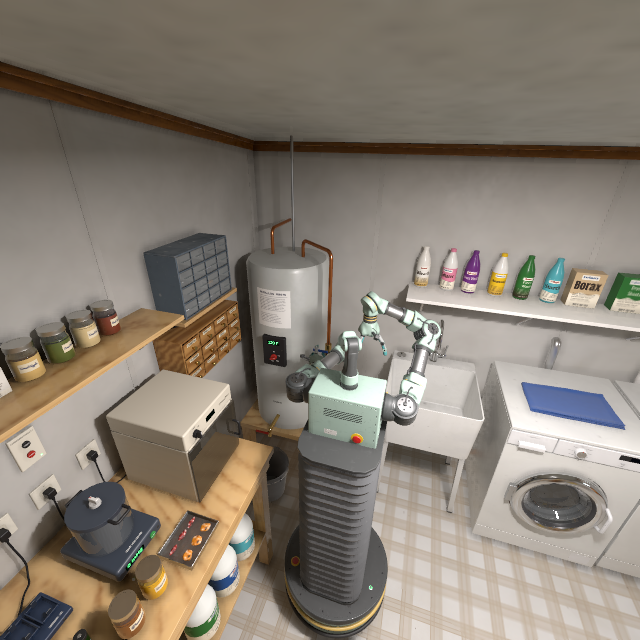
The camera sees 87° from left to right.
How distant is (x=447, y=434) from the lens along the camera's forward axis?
1.97 meters

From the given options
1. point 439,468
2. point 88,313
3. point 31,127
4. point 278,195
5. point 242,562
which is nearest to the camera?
point 31,127

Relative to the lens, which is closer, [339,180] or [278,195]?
[339,180]

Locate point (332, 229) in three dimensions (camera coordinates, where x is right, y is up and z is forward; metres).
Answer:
(0.084, 0.608, 2.257)

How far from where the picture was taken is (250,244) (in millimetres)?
2340

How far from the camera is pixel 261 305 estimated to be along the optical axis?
199.7 centimetres

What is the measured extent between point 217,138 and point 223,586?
2192mm

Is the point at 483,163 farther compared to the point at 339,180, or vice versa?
the point at 339,180

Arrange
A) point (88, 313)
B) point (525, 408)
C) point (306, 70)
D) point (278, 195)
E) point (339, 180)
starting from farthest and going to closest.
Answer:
point (278, 195), point (339, 180), point (525, 408), point (88, 313), point (306, 70)

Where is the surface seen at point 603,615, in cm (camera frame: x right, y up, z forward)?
(151.0, -157.4, 178.8)

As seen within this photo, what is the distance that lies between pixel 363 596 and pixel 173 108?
7.673 ft

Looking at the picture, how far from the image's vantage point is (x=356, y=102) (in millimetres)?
1091

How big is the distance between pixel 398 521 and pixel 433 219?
1960mm

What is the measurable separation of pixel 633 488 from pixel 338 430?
159.8 centimetres

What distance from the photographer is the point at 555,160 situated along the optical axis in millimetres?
1750

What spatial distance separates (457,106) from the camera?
107.5 cm

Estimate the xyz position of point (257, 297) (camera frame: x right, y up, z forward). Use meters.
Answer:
(-0.372, 0.134, 1.996)

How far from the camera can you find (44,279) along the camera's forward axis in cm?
107.4

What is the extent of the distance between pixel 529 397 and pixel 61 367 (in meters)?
2.18

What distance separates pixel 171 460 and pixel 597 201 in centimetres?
239.0

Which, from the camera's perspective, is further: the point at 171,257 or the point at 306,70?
the point at 171,257

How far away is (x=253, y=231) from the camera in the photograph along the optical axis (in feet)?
7.71

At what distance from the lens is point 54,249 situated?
1089mm
